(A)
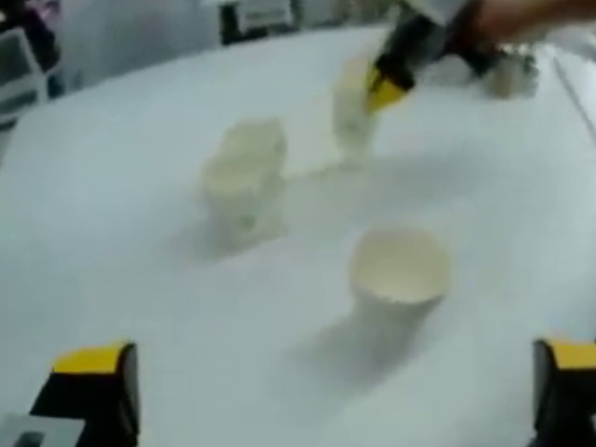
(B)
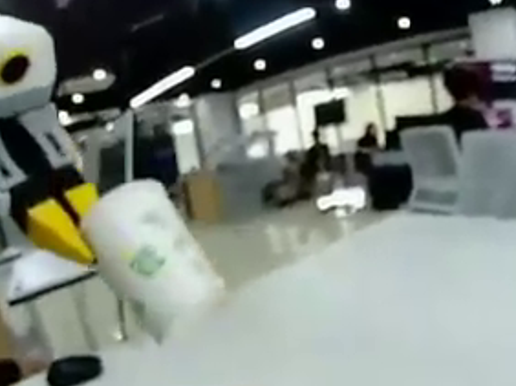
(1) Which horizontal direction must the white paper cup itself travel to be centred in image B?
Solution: Right
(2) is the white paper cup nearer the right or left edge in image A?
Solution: Right
